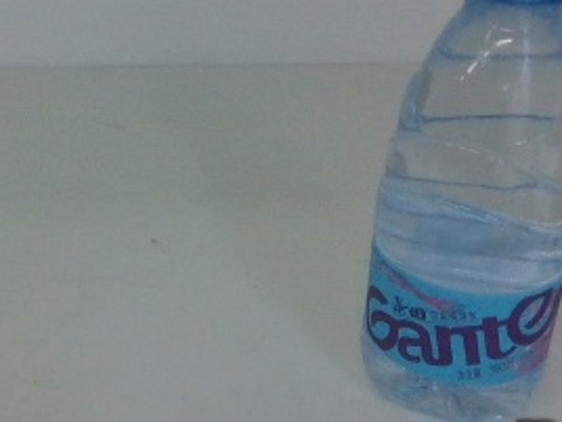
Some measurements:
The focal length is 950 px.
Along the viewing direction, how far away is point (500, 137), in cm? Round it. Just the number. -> 29
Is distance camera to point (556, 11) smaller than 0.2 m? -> no
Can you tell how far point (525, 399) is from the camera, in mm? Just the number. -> 353
